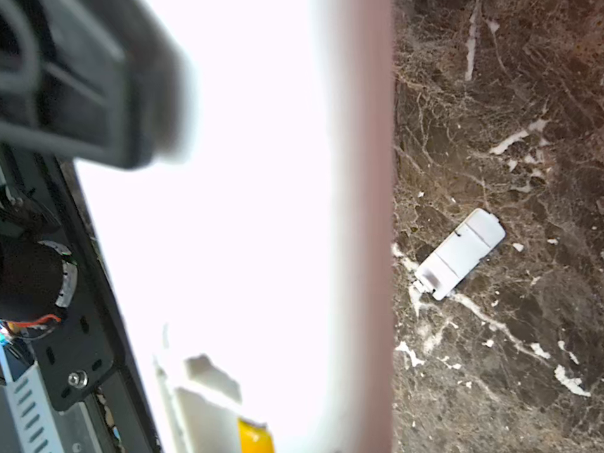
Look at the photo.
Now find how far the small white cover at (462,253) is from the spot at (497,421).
98 millimetres
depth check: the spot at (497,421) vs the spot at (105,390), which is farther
the spot at (105,390)
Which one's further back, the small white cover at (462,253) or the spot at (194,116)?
the small white cover at (462,253)
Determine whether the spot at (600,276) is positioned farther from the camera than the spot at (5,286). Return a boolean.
false
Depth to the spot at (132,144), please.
49 millimetres
